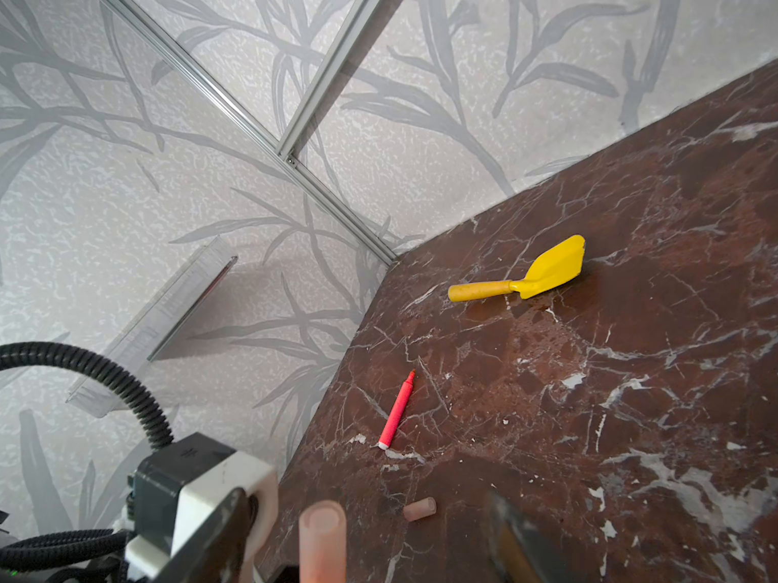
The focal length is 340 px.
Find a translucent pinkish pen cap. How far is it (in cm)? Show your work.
Position in the image: (323, 517)
Edges: (299, 555), (346, 555)
Apparent size = 346 - 299 = 47 px
True size: about 1.5 cm
Distance = focal length * true size / apparent size = 340 * 1.5 / 47 = 10.9 cm
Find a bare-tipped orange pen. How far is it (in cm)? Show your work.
Position in the image: (408, 384)
Edges: (382, 449), (413, 371)
Apparent size = sqrt((413 - 382)^2 + (449 - 371)^2) = 84 px
True size: about 11.9 cm
Distance = focal length * true size / apparent size = 340 * 11.9 / 84 = 48.2 cm
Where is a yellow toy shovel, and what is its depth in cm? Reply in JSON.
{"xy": [557, 265], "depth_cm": 42.6}
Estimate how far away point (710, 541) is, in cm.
20.8
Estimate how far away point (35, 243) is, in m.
0.620
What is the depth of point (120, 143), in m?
0.715
